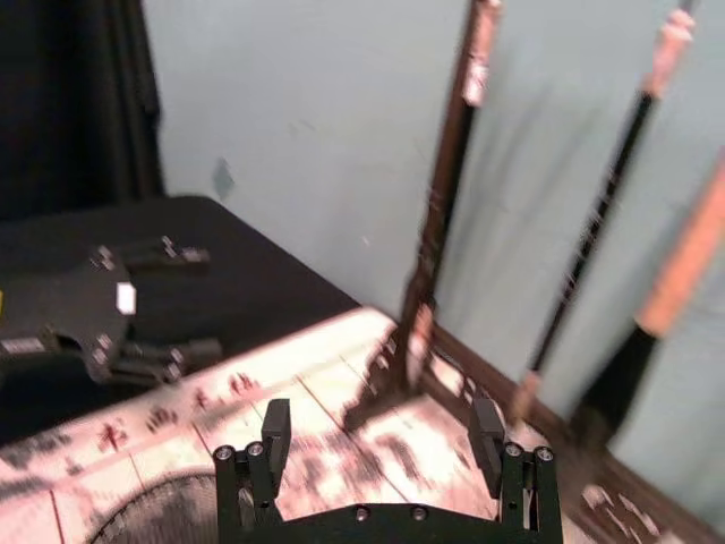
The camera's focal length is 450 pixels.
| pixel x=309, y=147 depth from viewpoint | 53.6 cm |
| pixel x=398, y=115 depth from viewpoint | 42.7 cm |
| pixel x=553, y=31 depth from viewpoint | 31.1 cm |
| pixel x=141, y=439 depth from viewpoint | 34.5 cm |
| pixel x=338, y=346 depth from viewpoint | 45.9 cm |
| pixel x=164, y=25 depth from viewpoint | 71.9 cm |
